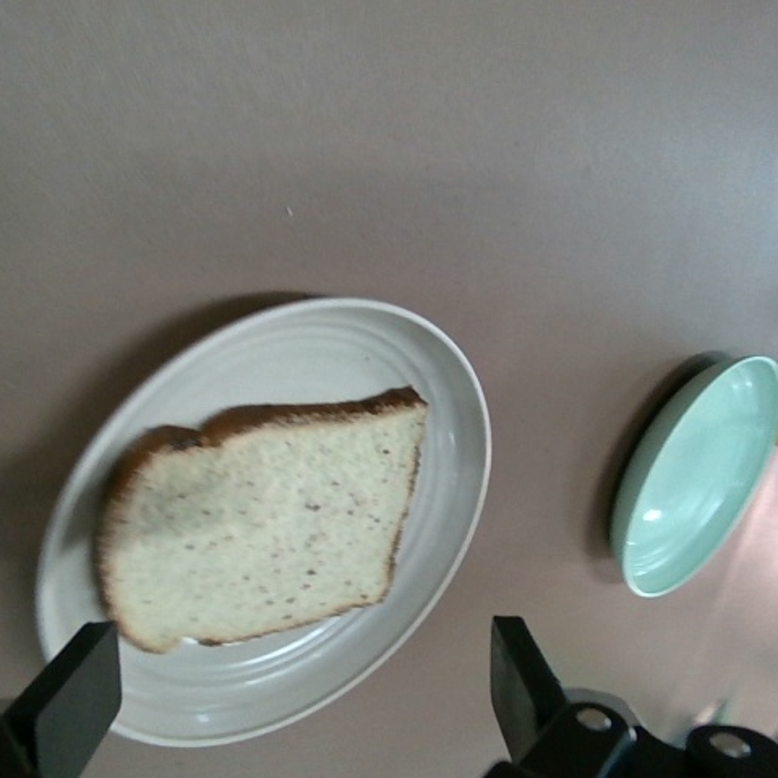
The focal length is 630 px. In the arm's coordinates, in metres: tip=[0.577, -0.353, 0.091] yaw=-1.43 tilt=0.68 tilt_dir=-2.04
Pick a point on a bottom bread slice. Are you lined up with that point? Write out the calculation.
Bottom bread slice: at (252, 525)
Going straight down, the gripper lands at: (194, 490)
Gap right in the picture: about 0.020 m
Gap up in the picture: about -0.024 m
Picture right, in the arm's axes = (cos(yaw), sin(yaw)) = (cos(-1.43), sin(-1.43)) = (0.140, -0.990)
Picture up, in the arm's axes = (-sin(yaw), cos(yaw)) = (0.990, 0.140)
Move = gap right * picture right + gap up * picture up = 0.020 * (0.140, -0.990) + (-0.024) * (0.990, 0.140) = (-0.021, -0.023) m
New position = tip + move = (0.577, -0.353) + (-0.021, -0.023) = (0.556, -0.376) m
Distance to move = sqrt((-0.021)^2 + (-0.023)^2) = 0.031 m
Lined up (within 0.02 m)? 0.031 >= 0.02, so no
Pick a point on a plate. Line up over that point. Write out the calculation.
Plate: at (702, 454)
Going straight down, the gripper lands at: (194, 490)
Gap right in the picture: about 0.411 m
Gap up in the picture: about -0.139 m (measured in the arm's xy plane; from this camera angle, the point appears above the landing spot)
Picture right, in the arm's axes = (cos(yaw), sin(yaw)) = (cos(-1.43), sin(-1.43)) = (0.140, -0.990)
Picture up, in the arm's axes = (-sin(yaw), cos(yaw)) = (0.990, 0.140)
Move = gap right * picture right + gap up * picture up = 0.411 * (0.140, -0.990) + (-0.139) * (0.990, 0.140) = (-0.080, -0.426) m
New position = tip + move = (0.577, -0.353) + (-0.080, -0.426) = (0.497, -0.779) m
Distance to move = sqrt((-0.080)^2 + (-0.426)^2) = 0.433 m
Lined up before the move (within 0.02 m)? 0.433 >= 0.02, so no
